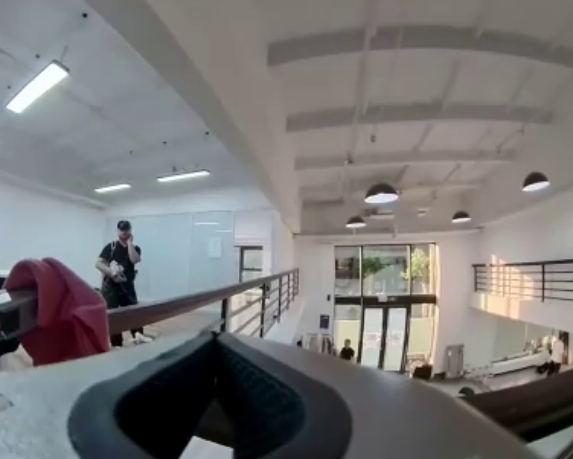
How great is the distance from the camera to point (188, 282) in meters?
4.965

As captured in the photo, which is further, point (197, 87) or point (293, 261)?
point (293, 261)

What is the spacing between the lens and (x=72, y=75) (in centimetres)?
193.1

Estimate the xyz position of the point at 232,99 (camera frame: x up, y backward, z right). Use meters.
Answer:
(0.904, -1.440, -0.335)

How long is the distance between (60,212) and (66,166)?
1.259 metres

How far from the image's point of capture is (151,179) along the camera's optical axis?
5.379 metres

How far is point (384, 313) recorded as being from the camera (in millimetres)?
7529

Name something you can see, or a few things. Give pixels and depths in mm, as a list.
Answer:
- handrail (200, 301): 1201 mm
- cloth (60, 307): 126 mm

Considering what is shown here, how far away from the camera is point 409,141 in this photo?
4.668m

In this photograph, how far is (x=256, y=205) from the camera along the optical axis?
5.290m

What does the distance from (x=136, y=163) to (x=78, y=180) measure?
5.876 feet

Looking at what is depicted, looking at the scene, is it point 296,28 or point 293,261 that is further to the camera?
point 293,261

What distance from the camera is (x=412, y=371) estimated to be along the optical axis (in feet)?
23.086

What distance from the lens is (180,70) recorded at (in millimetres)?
935

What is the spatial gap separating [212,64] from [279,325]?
388.1cm

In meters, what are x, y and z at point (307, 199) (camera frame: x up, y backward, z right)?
(0.986, -7.665, 0.683)

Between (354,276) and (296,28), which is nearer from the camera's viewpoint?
(296,28)

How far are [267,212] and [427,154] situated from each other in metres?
3.904
